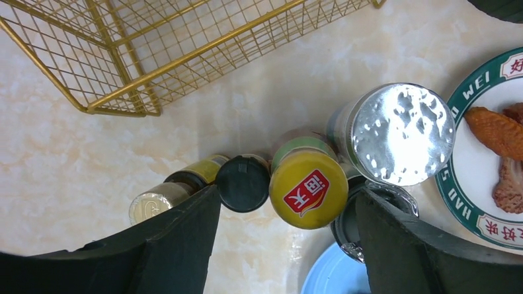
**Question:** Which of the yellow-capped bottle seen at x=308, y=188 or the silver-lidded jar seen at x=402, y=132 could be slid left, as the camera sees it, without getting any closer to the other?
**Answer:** The yellow-capped bottle

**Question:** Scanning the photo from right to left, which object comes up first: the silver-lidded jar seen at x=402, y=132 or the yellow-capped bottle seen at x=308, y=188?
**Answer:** The silver-lidded jar

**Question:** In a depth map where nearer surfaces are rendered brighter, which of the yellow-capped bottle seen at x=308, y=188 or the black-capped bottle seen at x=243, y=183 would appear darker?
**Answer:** The black-capped bottle

